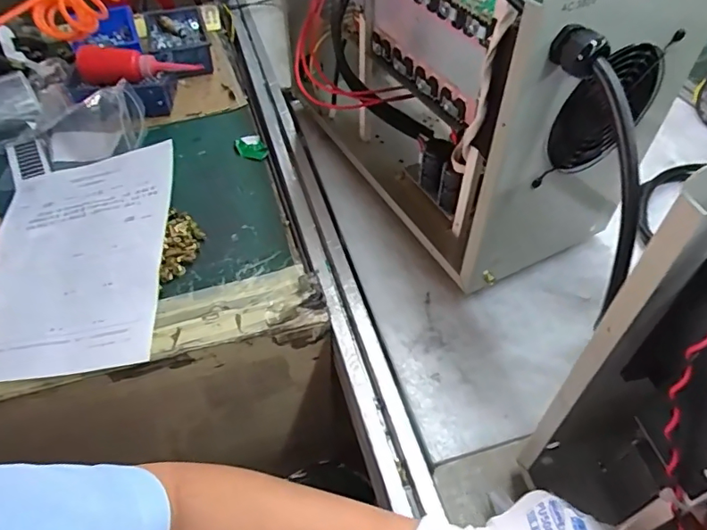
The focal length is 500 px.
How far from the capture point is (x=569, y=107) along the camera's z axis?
387mm

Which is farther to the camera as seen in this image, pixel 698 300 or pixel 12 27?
pixel 12 27

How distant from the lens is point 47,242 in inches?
23.11

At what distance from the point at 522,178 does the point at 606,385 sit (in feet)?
0.60

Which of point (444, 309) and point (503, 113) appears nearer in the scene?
point (503, 113)

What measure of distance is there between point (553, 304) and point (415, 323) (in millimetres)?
152

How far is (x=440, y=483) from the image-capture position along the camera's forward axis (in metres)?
0.42

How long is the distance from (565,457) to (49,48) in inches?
39.83

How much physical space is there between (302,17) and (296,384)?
49.6cm

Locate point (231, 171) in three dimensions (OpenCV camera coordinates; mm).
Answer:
(-163, -125, 672)

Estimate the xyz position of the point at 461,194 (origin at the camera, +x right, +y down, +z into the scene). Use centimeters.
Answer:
(11.5, -7.6, 53.6)

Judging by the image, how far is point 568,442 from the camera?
0.41 metres

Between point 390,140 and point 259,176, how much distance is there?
0.19 m

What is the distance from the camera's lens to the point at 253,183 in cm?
66.0

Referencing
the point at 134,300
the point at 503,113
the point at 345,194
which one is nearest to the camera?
the point at 503,113

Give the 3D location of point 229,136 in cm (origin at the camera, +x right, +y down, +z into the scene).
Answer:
(-17.3, -18.0, 70.5)

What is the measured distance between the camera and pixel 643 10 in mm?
352

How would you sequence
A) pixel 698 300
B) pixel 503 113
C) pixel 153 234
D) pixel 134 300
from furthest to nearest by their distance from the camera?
pixel 153 234 → pixel 134 300 → pixel 503 113 → pixel 698 300

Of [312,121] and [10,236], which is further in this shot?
[312,121]

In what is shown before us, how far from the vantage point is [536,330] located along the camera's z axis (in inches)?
20.41

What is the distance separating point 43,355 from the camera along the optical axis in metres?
0.48

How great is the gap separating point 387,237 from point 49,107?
0.52m

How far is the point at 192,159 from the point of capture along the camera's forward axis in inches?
27.30
